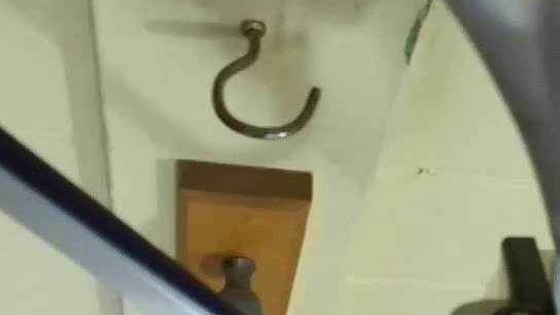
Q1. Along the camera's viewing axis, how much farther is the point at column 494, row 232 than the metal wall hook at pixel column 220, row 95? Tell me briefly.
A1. I'd say 12.5 cm.

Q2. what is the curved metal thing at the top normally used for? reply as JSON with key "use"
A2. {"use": "hanging things"}

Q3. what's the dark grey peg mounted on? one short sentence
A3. It's mounted on an orange-brown board.

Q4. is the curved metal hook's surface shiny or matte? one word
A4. shiny

